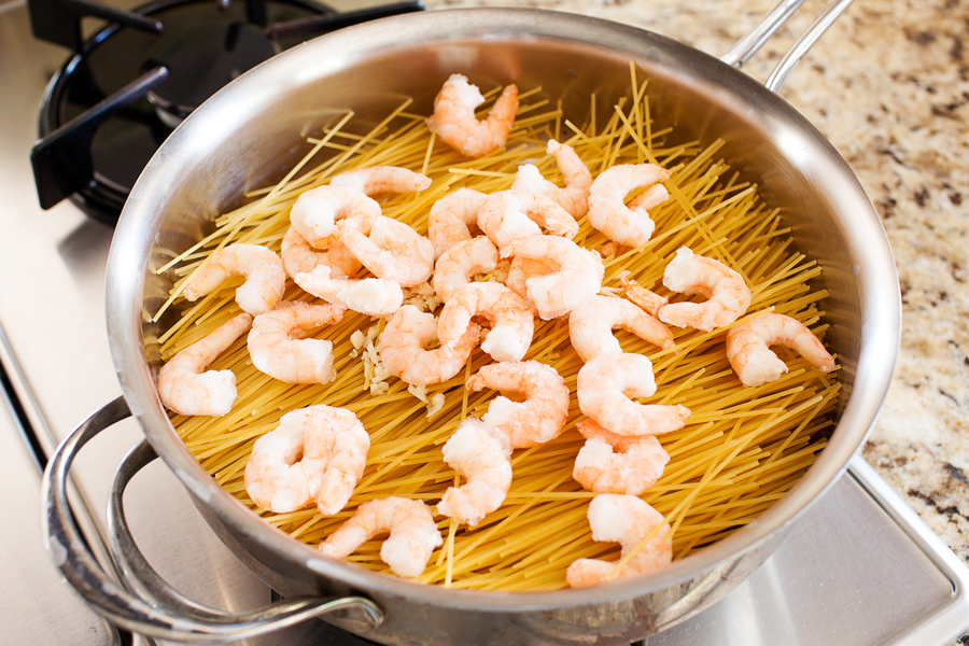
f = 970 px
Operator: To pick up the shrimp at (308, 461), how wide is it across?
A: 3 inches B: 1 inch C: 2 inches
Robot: C
